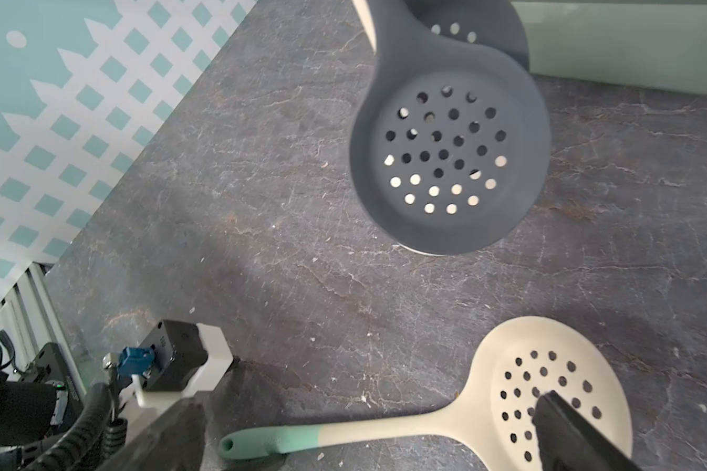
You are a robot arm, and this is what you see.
[INFO] delta to the dark perforated utensil at (x=449, y=142) (gripper frame): Right: 0.043 m, up: 0.041 m and forward: 0.127 m
